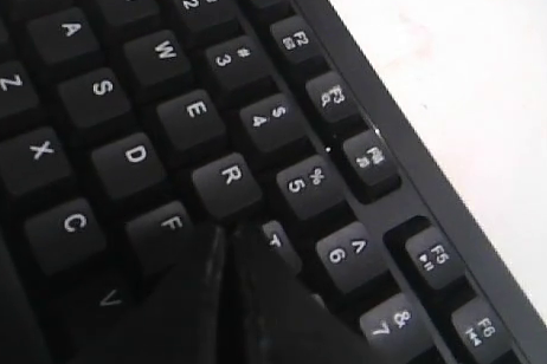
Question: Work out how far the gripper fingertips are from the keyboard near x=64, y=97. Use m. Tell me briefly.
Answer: Something like 0.061 m.

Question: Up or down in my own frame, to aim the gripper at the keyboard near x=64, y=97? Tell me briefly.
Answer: Go up.

